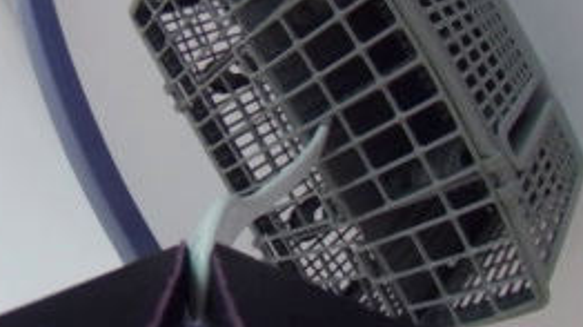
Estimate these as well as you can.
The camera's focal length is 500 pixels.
Seen from the camera, which is farther off, the spot at pixel (76,303) or the basket at (392,96)?
Answer:
The basket at (392,96) is further away.
Which of the spot at pixel (170,145) and the spot at pixel (34,94) is at the front, depth-wise?
Answer:
The spot at pixel (170,145), I think.
Tell me by how much the spot at pixel (564,314) is farther from the camera than the spot at pixel (501,136). [inches] No need to be exact.
Answer:
Depth difference is 5 inches.
how far the basket at (392,96) from the spot at pixel (521,319)
[inches] No need to be exact.
Answer:
Somewhere around 9 inches.
Could you check if the spot at pixel (25,185) is closer to the camera than 10 inches? Answer yes or no.
Answer:
no
How far off is the spot at pixel (521,319) from whoever took this picture, in inches? No need to be exact.
Answer:
Its depth is about 13 inches.
